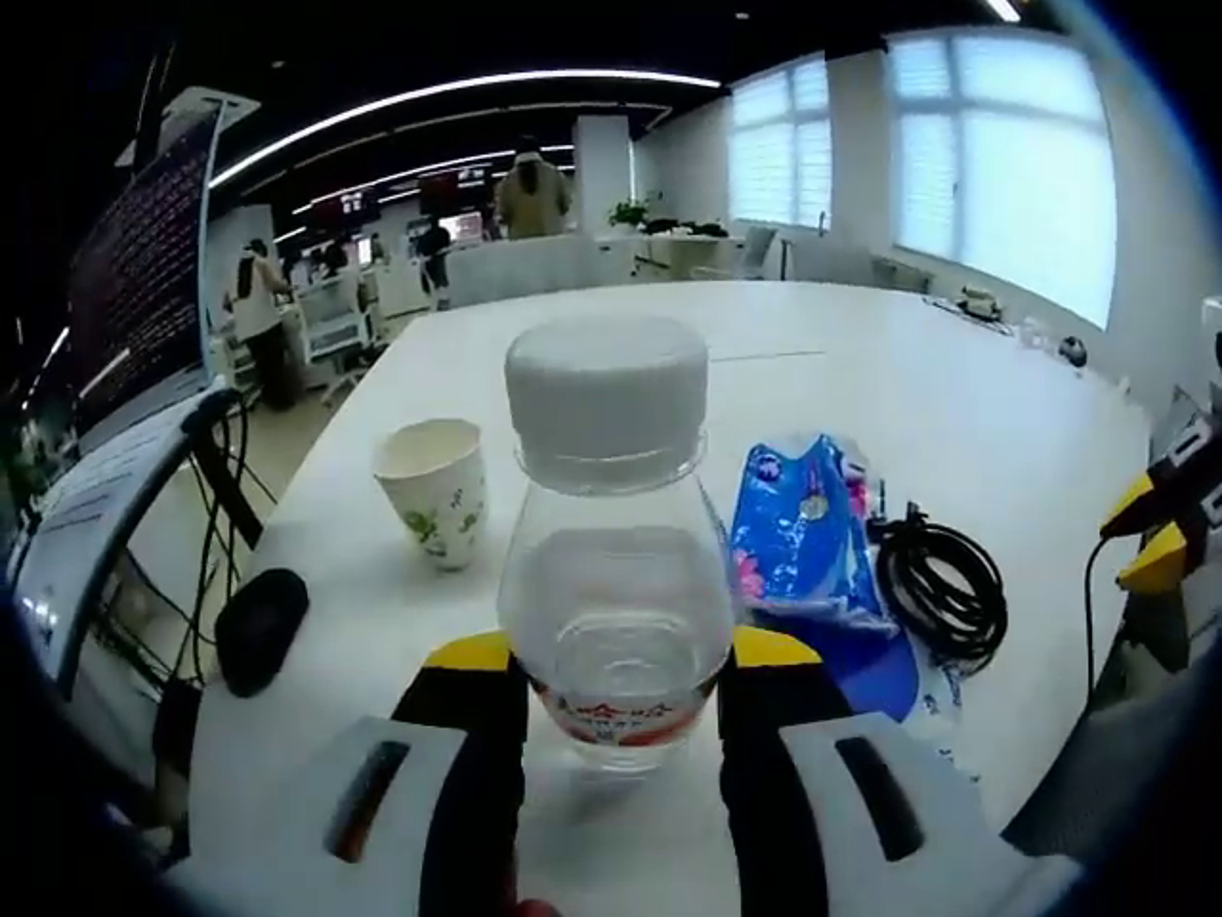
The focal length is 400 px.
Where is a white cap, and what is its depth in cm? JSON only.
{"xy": [608, 390], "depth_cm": 5.4}
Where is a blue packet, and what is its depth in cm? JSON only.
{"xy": [799, 545], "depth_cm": 20.5}
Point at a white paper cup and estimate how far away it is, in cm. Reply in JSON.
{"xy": [422, 488], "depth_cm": 19.5}
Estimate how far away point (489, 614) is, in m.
0.211
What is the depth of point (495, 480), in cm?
31.8
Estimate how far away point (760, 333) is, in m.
0.632
